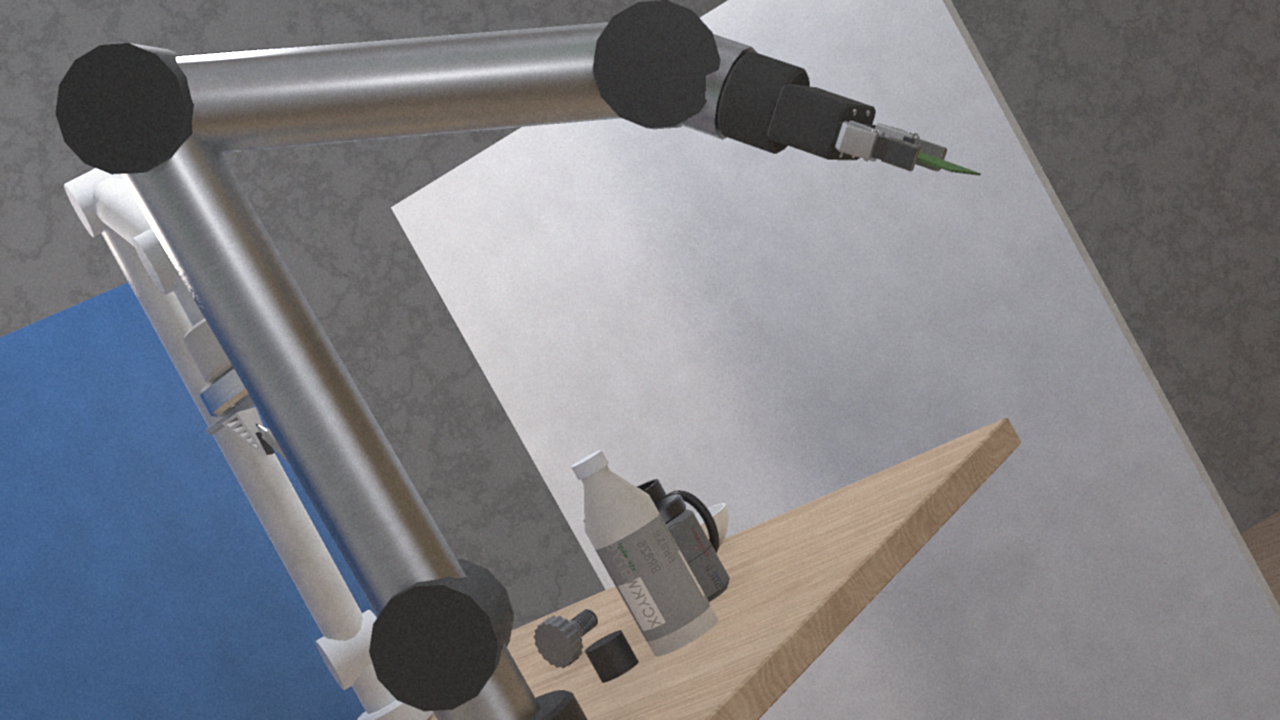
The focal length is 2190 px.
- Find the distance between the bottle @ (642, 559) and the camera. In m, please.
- 1.9 m
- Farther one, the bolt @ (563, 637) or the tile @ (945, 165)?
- The bolt
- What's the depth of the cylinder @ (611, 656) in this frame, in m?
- 1.9 m
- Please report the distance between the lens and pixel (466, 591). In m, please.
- 1.7 m
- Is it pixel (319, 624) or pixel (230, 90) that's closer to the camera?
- Pixel (230, 90)
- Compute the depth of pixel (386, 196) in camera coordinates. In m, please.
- 4.5 m
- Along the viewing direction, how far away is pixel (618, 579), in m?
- 1.9 m
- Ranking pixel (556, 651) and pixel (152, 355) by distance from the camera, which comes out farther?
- Pixel (152, 355)
